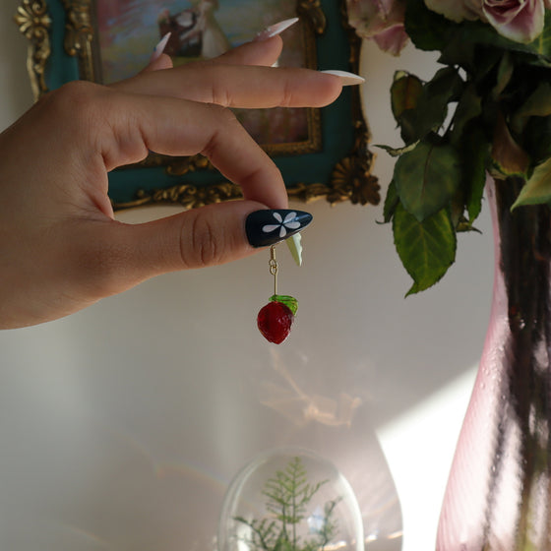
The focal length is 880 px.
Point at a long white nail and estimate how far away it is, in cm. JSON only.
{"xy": [275, 30], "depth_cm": 33.3}
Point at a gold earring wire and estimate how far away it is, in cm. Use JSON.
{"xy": [274, 268], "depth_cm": 32.6}
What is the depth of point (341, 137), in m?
0.393
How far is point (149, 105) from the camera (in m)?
0.284
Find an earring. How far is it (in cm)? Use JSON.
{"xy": [276, 309], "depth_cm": 29.7}
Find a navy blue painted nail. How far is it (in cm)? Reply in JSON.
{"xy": [275, 225], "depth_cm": 27.2}
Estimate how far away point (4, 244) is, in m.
0.270
